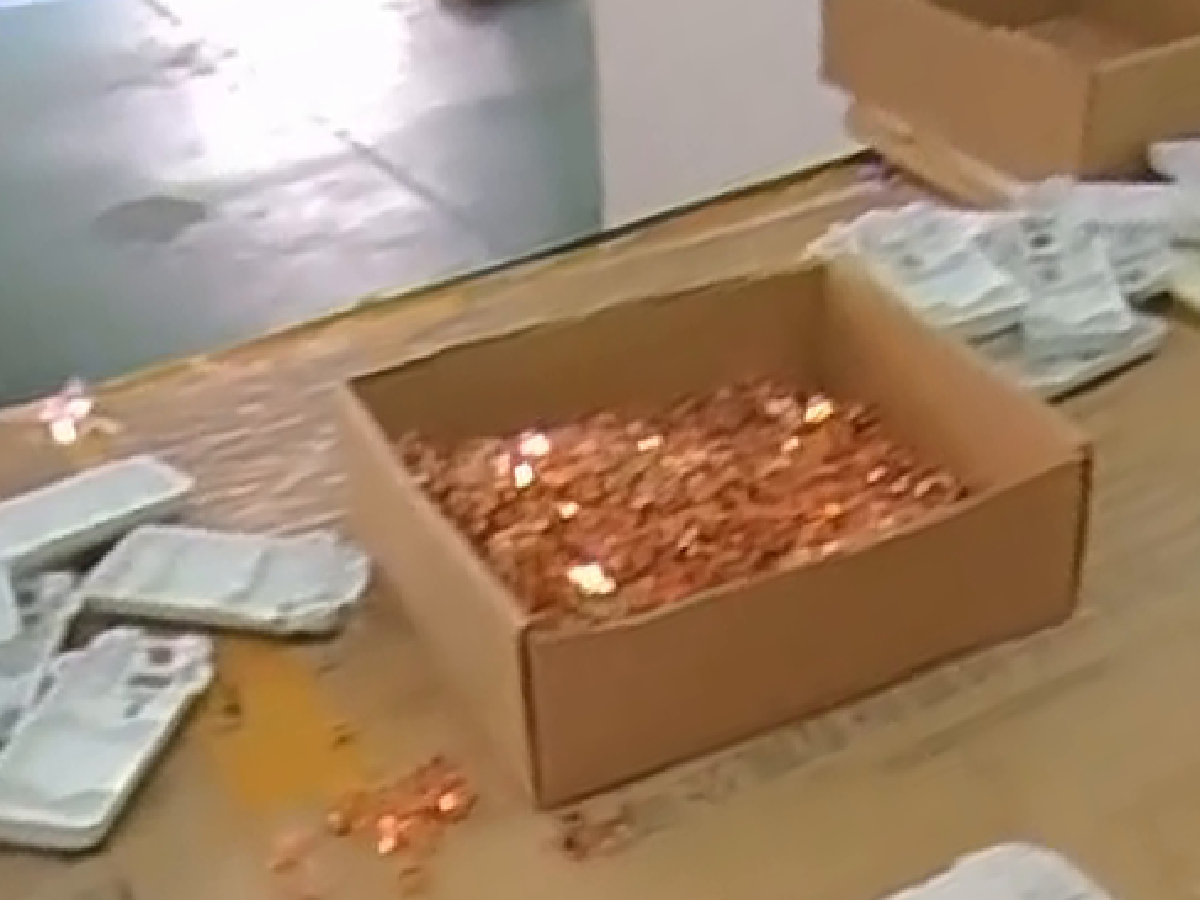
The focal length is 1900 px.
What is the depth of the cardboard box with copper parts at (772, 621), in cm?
67.6
